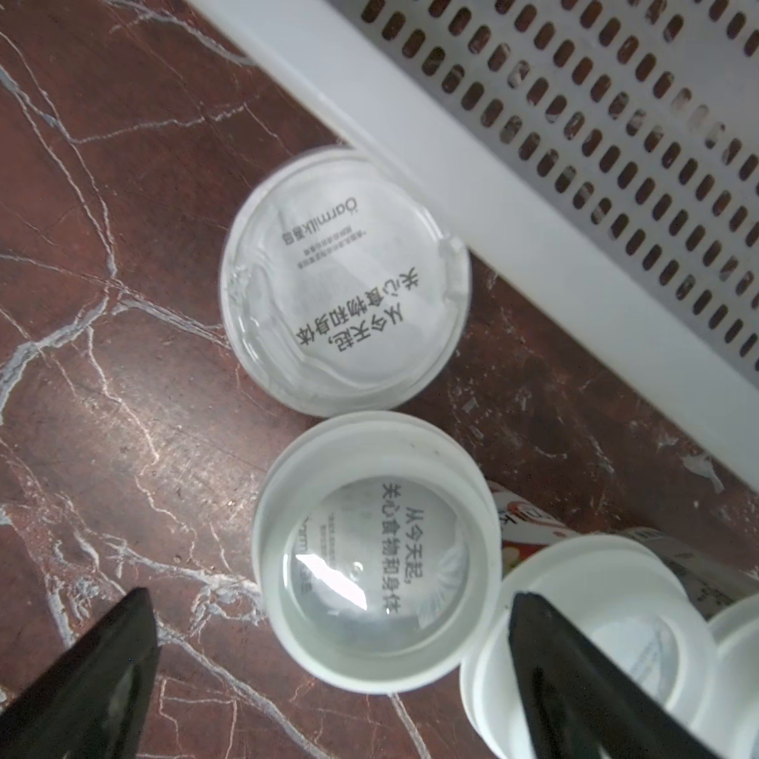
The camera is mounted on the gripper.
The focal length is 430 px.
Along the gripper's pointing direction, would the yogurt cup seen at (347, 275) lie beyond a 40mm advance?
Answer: yes
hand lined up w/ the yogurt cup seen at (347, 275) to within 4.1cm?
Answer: no
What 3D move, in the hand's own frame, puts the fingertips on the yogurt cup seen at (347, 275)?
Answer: right: 4mm, up: 56mm, forward: 60mm
